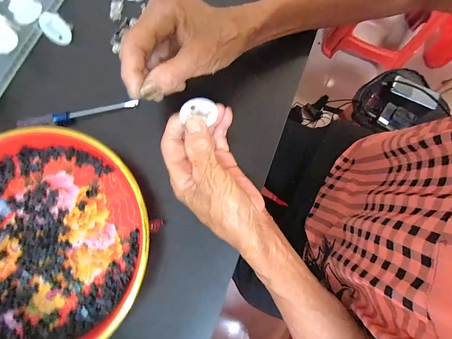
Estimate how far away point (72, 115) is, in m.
0.27
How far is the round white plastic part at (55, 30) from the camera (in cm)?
28.5
